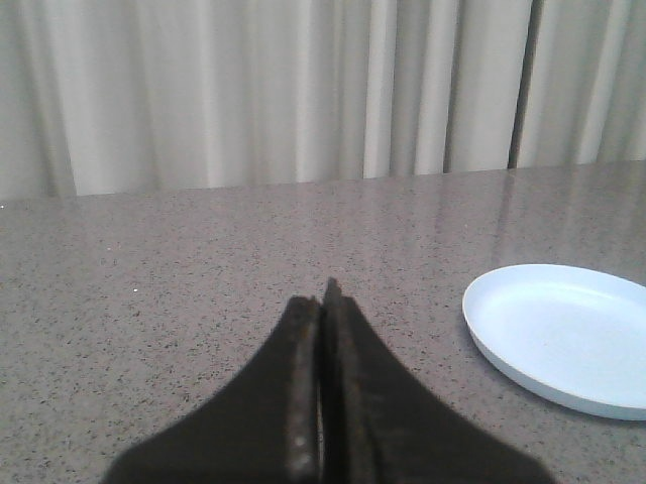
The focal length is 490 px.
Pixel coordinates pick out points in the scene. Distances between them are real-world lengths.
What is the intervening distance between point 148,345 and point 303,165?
421 mm

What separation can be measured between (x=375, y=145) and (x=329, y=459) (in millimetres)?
694

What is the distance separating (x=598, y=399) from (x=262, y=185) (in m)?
0.548

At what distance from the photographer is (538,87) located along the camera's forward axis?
785 millimetres

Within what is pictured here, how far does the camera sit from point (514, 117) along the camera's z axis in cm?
80.4

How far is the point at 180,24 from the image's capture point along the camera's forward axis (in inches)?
25.97

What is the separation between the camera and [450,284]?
480mm

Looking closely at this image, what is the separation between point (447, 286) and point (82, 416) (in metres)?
0.321

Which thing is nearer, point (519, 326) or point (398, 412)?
point (398, 412)

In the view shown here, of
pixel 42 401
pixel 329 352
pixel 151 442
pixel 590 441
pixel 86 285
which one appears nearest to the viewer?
pixel 151 442

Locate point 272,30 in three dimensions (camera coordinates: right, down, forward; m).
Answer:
(-0.072, -0.262, 0.688)

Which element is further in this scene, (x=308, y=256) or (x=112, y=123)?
(x=112, y=123)

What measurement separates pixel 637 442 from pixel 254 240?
0.397m

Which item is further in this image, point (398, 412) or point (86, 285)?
point (86, 285)

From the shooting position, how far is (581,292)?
1.487 ft

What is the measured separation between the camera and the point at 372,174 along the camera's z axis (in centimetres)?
78.3

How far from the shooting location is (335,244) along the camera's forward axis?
1.846 feet

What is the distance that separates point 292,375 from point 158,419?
0.284 meters

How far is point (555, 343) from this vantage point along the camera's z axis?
1.289 feet

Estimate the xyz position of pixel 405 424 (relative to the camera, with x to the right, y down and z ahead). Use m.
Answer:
(0.011, 0.028, 0.068)

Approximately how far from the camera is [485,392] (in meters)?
0.346

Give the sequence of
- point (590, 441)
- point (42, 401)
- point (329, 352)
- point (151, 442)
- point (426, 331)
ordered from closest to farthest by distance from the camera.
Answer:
point (151, 442)
point (329, 352)
point (590, 441)
point (42, 401)
point (426, 331)

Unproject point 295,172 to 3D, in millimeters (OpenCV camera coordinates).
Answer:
(-45, -73, 769)
